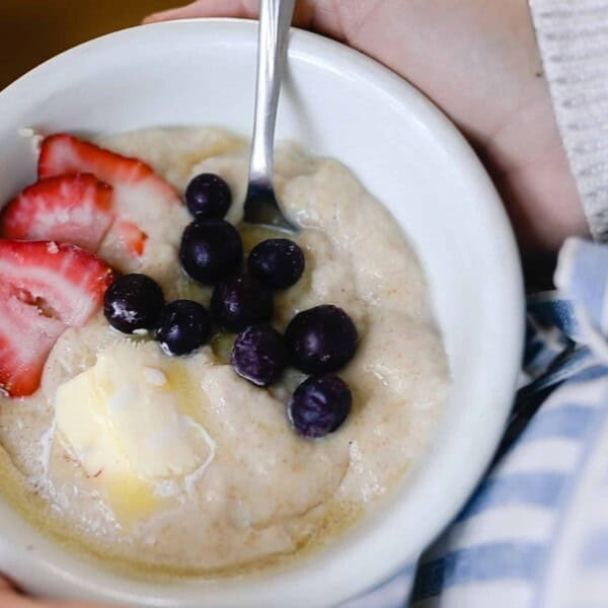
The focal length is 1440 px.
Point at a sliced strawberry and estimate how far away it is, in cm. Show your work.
Location: (101, 166)
Edge pixels: (41, 147), (176, 192)
Span in the image = √((176 − 41)² + (192 − 147)²) = 142 px
True span ≈ 3.7 cm
Depth = focal length × true span ÷ span in the image = 1440 × 3.7 ÷ 142 = 37.5 cm
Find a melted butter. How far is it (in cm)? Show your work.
Location: (135, 428)
Edge pixels: (119, 343), (149, 517)
Span in the image = √((149 − 119)² + (517 − 343)²) = 177 px
True span ≈ 4.1 cm
Depth = focal length × true span ÷ span in the image = 1440 × 4.1 ÷ 177 = 33.4 cm
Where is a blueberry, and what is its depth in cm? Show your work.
Location: (321, 339)
Edge pixels: (289, 353), (354, 325)
Span in the image = √((354 − 289)² + (353 − 325)²) = 71 px
True span ≈ 1.7 cm
Depth = focal length × true span ÷ span in the image = 1440 × 1.7 ÷ 71 = 34.5 cm
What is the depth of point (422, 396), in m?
0.34
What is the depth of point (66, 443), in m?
0.34
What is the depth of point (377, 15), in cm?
36.9
